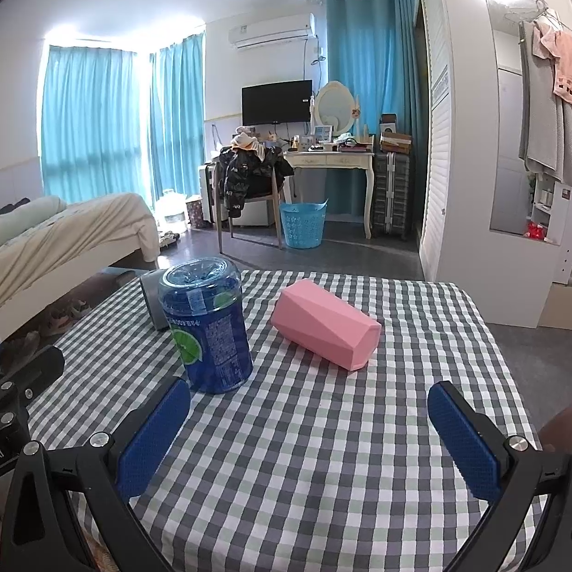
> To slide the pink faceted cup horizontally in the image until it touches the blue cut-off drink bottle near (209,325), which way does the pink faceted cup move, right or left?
left
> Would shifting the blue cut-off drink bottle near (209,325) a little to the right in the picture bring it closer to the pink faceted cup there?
yes
